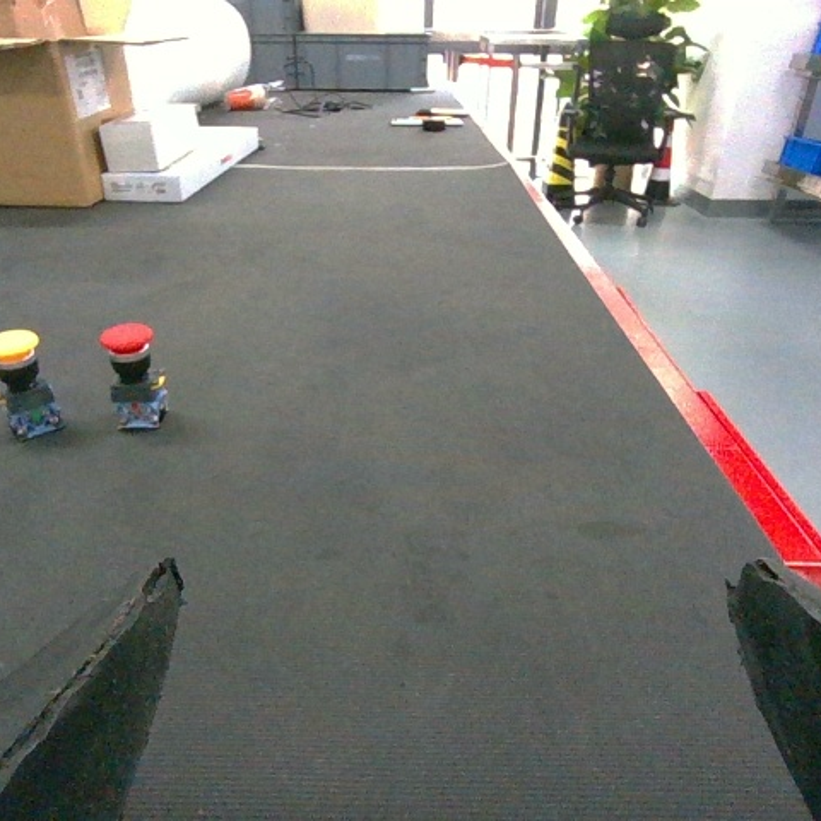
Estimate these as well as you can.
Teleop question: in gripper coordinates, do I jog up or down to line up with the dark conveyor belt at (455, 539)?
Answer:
Down.
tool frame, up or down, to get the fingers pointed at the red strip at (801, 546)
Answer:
Down.
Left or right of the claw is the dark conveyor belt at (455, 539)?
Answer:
Right.
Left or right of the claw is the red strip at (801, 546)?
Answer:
Right.
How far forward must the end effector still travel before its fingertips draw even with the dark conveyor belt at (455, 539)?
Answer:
Around 26.8cm.
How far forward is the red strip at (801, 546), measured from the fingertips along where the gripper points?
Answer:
Around 26.9cm.
